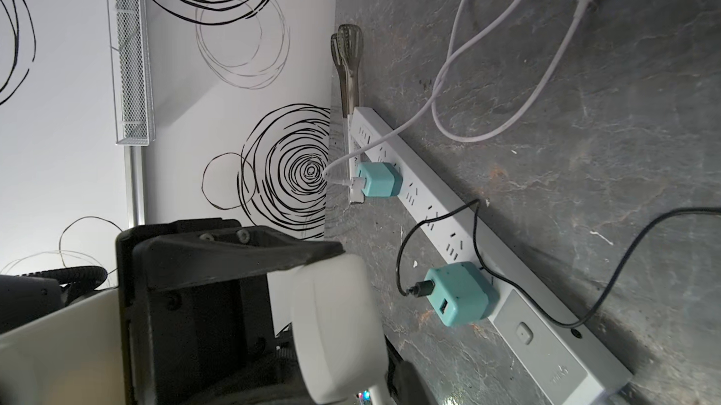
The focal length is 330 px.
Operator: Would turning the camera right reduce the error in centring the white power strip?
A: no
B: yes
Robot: B
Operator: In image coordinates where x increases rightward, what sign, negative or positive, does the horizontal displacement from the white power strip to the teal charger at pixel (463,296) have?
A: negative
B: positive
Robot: A
